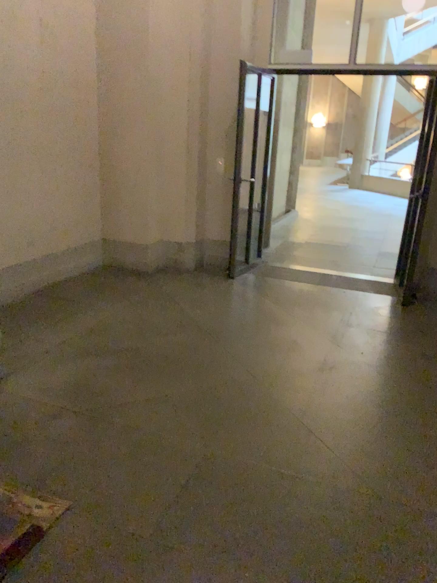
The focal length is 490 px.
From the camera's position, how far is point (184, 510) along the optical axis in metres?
1.99

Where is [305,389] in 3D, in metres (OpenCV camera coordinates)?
(0.52, 0.61, 2.98)

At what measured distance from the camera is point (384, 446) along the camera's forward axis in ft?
8.09

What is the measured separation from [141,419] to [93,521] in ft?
2.37

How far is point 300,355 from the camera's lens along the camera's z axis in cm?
343

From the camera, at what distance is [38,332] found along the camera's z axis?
3580 millimetres

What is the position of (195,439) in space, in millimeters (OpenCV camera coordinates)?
(-120, 755, 2449)

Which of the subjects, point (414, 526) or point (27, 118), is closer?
point (414, 526)

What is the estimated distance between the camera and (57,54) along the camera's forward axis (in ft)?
14.1

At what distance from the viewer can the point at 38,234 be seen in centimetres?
429

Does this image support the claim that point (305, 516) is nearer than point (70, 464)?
Yes

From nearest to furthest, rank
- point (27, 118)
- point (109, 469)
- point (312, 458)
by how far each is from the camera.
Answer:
point (109, 469)
point (312, 458)
point (27, 118)

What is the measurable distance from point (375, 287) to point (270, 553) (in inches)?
143

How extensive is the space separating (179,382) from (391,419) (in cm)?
125

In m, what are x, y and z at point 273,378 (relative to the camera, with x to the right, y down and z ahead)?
(0.34, 0.56, 3.10)

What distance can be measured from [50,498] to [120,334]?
1.70m

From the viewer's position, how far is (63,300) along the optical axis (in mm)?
4238

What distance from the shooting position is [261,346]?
11.6ft

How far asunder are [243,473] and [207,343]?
1.40 meters

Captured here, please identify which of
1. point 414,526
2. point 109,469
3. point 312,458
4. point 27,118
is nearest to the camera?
point 414,526

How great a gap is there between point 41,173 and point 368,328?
3.09m

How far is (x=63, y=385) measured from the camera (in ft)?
9.45
